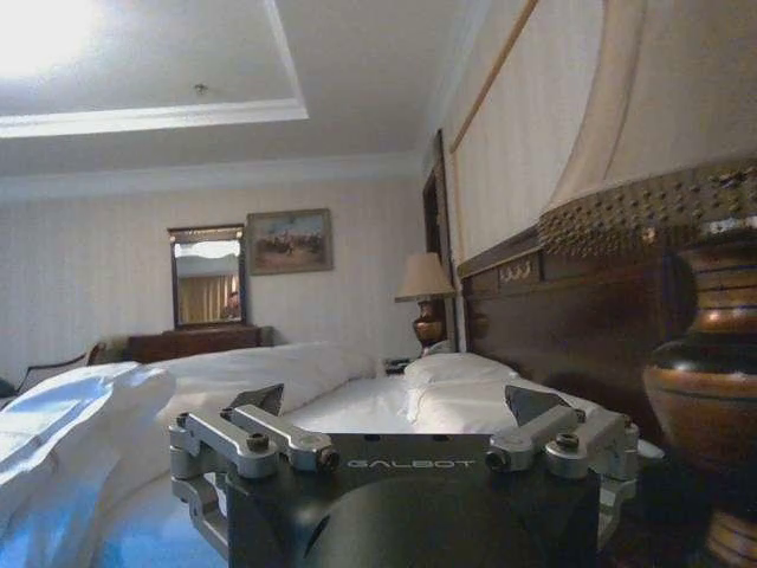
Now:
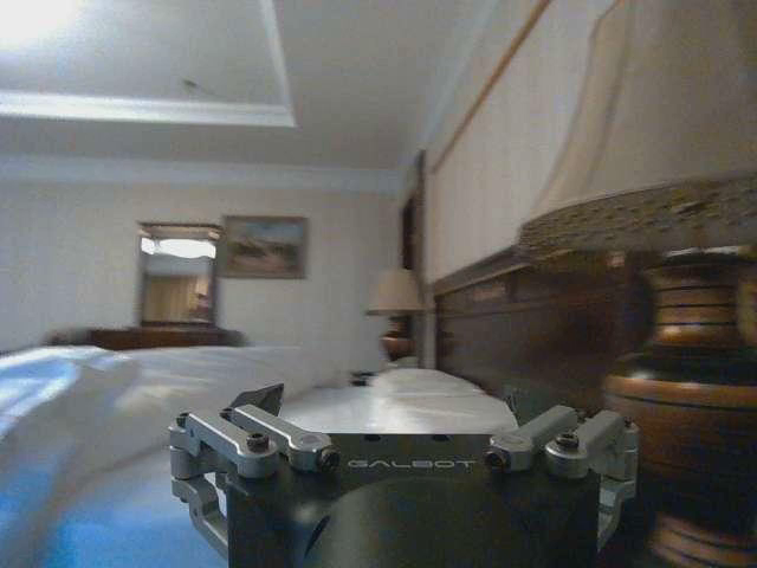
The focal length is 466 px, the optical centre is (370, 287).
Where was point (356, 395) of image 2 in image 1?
[390, 386]
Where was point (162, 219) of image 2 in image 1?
[190, 223]
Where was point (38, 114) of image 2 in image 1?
[62, 133]
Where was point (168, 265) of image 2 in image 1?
[201, 267]
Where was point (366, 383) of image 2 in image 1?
[402, 372]
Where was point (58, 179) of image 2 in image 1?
[88, 193]
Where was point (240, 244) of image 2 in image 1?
[266, 241]
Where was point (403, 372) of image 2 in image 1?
[436, 357]
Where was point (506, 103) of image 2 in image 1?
[522, 74]
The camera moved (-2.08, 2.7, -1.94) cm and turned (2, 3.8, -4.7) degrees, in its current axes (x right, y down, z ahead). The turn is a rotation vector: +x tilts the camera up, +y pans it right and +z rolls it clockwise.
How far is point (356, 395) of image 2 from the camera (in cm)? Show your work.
In image 1: (390, 386)
Lens distortion: small
With the camera's turn undone = (390, 386) rotated by (-2, -3.8, 4.7) degrees = (350, 403)
Parallax in y = 403 - 395 = 8 px, too small to triangulate
Depth ≈ 226.2 cm
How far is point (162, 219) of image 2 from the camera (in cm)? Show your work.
In image 1: (190, 223)
Lens distortion: small
With the camera's turn undone = (190, 223) rotated by (-2, -3.8, 4.7) degrees = (160, 222)
Parallax in y = 222 - 219 = 3 px, too small to triangulate
Depth ≈ 442.2 cm
